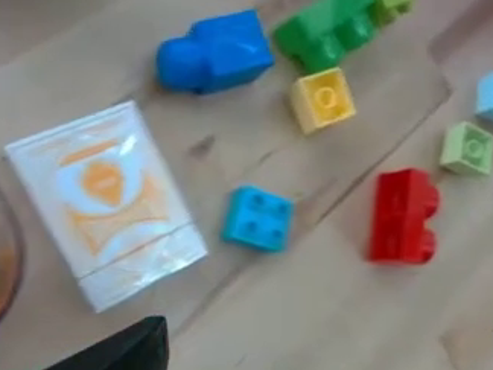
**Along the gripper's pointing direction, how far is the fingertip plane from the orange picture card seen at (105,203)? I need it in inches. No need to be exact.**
6 inches

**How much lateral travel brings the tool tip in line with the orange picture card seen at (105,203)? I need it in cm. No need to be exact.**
left by 11 centimetres

